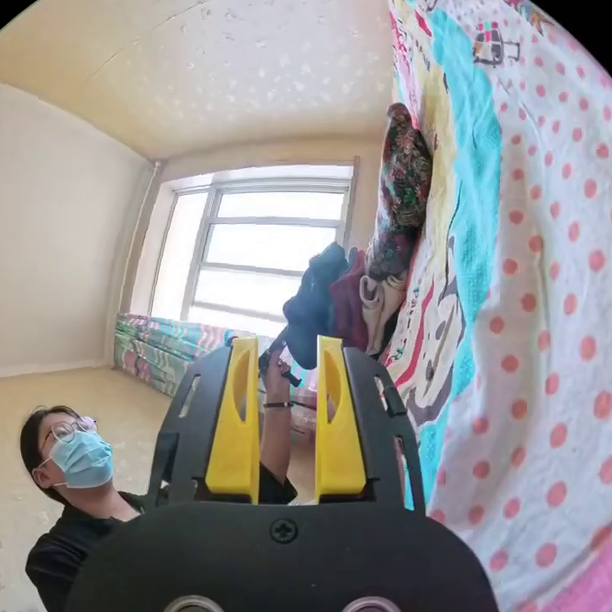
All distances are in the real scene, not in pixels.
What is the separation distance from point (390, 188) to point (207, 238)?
8.059 ft

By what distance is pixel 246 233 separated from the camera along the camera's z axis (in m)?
2.395

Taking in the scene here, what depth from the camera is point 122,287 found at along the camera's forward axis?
233.5 cm

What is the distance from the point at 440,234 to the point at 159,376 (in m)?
2.498

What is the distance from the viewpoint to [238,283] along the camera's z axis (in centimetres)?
233.0

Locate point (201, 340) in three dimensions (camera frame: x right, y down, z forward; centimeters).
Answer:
(-90.9, 28.3, 192.3)

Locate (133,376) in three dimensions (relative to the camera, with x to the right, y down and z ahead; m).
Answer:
(-1.975, 0.741, 2.180)

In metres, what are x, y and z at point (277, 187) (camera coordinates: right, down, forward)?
(-0.278, -1.265, 2.380)

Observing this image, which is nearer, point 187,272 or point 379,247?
point 379,247

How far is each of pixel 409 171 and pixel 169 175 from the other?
3082 millimetres

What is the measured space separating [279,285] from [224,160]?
1.521 m

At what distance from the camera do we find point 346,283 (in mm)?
712

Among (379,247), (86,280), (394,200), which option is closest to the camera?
(394,200)

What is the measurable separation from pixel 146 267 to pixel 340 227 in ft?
7.473

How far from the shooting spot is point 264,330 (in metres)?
2.171

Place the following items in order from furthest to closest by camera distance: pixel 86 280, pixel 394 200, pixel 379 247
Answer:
pixel 86 280 > pixel 379 247 > pixel 394 200

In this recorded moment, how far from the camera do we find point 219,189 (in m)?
2.556

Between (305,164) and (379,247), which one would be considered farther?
(305,164)

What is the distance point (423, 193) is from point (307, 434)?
163.4cm

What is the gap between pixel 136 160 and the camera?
7.608 ft

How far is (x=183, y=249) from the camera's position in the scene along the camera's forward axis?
260.0 cm

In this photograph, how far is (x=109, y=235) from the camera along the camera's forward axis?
2241 mm

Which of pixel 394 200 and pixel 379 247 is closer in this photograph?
pixel 394 200
